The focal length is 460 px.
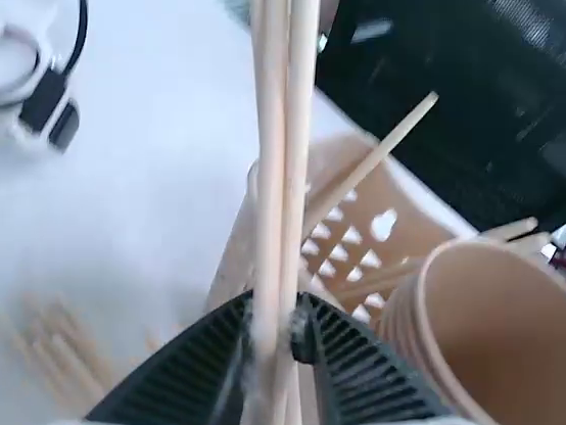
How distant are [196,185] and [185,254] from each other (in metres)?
0.068

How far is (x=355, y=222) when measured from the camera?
0.812 feet

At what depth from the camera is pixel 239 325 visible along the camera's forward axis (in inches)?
4.45

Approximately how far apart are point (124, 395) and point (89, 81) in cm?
36.7

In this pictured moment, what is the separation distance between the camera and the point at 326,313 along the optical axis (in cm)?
12.0

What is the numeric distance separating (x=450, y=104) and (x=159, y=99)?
39.5 centimetres

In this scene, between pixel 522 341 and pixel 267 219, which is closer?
pixel 267 219

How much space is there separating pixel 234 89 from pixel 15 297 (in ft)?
0.909

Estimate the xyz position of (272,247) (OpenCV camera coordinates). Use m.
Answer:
(-0.003, 0.009, 0.118)

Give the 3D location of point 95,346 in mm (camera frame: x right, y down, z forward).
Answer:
(-109, 78, 272)

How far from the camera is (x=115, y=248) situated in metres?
0.316

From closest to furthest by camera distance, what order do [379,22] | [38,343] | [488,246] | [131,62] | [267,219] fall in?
[267,219], [488,246], [38,343], [131,62], [379,22]

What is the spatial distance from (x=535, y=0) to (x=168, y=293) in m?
0.434

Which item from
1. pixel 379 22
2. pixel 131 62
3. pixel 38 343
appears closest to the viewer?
pixel 38 343

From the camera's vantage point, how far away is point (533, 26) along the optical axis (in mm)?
465

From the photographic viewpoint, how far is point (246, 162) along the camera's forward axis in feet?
1.342

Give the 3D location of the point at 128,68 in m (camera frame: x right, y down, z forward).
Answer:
(-0.138, -0.128, 0.424)

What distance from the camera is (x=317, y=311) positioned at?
0.119 meters

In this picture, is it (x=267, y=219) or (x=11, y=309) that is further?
(x=11, y=309)

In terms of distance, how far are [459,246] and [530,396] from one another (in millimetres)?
67

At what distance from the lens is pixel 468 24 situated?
1.735ft

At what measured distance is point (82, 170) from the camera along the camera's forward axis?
344mm
